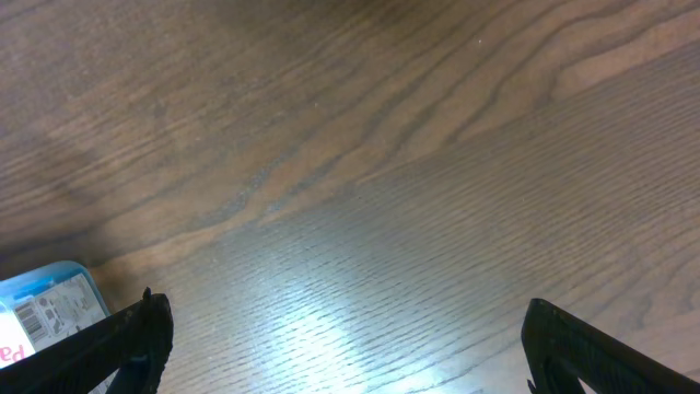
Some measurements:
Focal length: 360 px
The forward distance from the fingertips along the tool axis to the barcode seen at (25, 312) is 3.4 inches.
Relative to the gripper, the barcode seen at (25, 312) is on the left.
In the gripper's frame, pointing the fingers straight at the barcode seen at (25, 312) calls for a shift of 7.4 inches to the left and 3.0 inches down.
